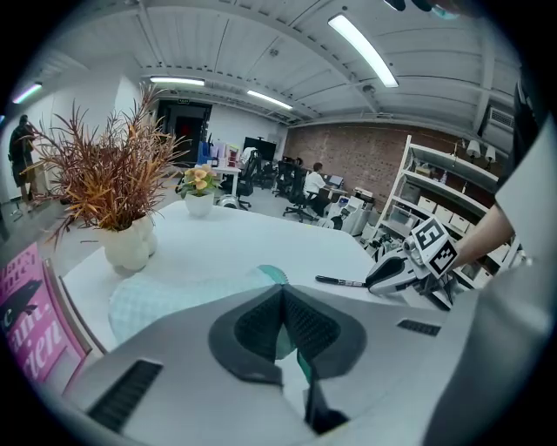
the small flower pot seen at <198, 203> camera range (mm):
346
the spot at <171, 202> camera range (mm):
2005
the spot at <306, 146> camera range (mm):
3907
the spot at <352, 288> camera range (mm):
243
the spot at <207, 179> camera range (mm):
349
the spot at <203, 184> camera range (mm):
330
